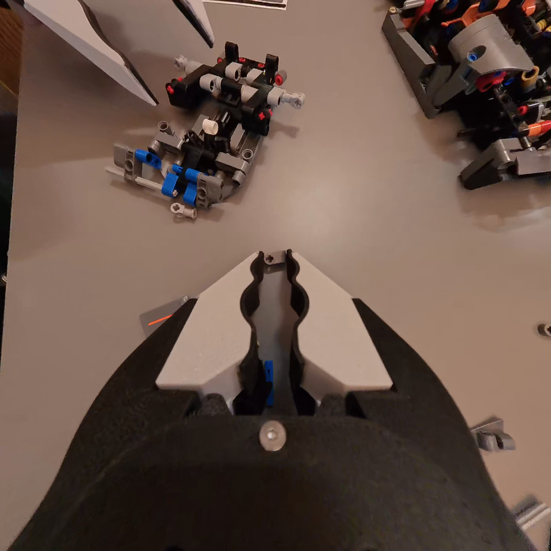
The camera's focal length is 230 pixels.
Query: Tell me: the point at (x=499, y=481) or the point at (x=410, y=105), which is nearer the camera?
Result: The point at (x=499, y=481).
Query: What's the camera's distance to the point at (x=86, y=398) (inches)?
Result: I'd say 5.4 inches.
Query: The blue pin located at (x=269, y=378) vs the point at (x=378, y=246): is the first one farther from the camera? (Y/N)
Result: N
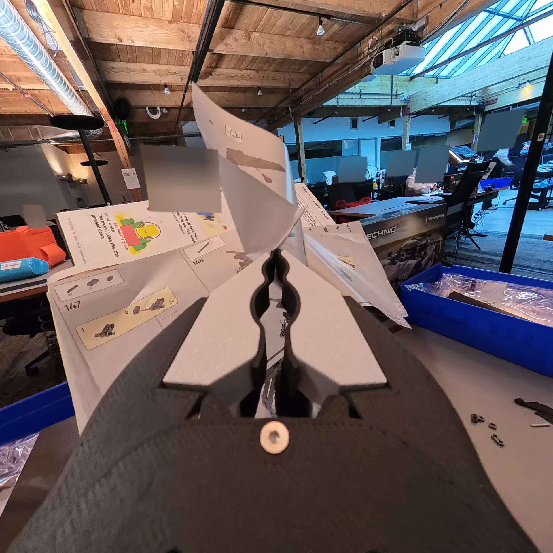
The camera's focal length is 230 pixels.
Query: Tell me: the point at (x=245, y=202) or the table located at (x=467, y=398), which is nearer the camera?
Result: The point at (x=245, y=202).
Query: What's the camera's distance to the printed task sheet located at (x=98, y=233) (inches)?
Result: I'd say 11.6 inches.
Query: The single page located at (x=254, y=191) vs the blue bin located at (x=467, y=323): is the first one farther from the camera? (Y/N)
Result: N
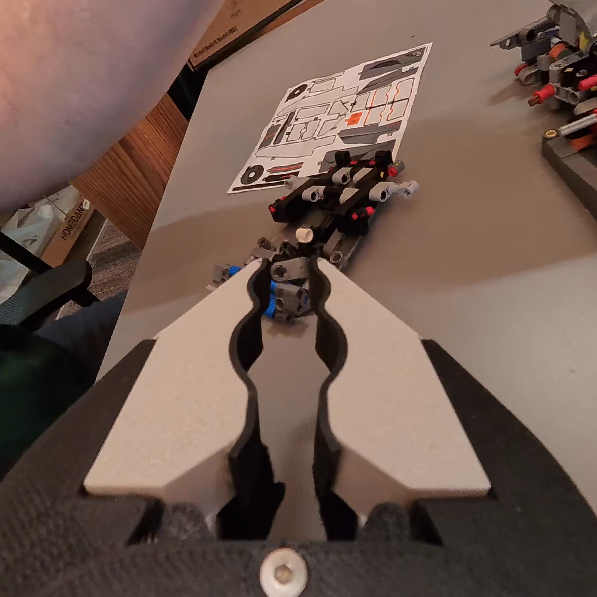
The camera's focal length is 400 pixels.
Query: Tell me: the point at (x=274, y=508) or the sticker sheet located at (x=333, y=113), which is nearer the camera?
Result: The point at (x=274, y=508).
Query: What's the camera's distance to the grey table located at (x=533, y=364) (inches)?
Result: I'd say 6.4 inches.
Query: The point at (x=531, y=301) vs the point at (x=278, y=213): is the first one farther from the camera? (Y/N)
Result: N
